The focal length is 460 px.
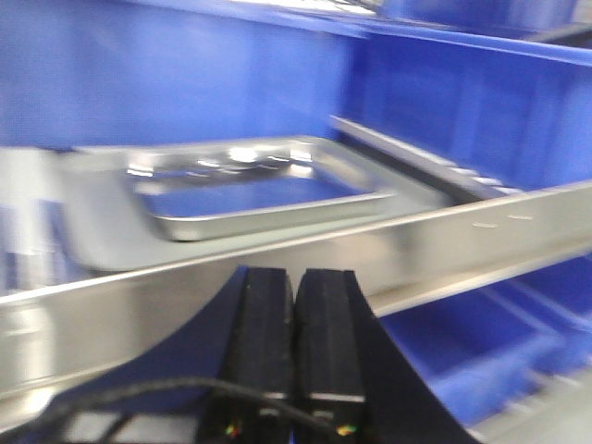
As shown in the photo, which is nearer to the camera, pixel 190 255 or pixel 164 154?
pixel 190 255

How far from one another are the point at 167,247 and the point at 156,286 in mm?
45

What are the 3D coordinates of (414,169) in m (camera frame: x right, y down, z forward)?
(0.163, -0.040, 0.577)

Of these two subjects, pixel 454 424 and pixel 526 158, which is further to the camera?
pixel 526 158

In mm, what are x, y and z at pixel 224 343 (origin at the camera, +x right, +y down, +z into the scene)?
(-11, 25, 82)

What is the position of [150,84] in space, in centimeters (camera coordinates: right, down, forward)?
(-14.9, -12.9, 50.6)

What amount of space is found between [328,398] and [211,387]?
0.019m

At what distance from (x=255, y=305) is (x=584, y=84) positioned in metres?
0.513

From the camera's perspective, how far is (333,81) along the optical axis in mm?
649

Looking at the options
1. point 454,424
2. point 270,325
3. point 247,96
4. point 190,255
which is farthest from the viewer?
point 247,96

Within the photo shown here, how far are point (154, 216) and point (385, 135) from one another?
42.1 centimetres

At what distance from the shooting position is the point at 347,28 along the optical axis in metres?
0.607

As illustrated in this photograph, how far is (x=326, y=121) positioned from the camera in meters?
0.667

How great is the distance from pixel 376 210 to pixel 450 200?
10.6 cm

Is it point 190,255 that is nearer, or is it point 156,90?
point 190,255

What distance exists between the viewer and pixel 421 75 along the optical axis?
2.086 feet

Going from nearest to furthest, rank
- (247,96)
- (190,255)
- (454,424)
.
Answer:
(454,424) → (190,255) → (247,96)

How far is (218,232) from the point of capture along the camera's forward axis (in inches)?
14.13

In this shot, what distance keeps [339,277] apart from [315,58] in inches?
21.03

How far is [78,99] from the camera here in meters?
0.478

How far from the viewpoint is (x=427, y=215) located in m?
0.400

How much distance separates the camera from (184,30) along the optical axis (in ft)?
1.639

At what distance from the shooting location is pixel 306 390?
0.075 meters
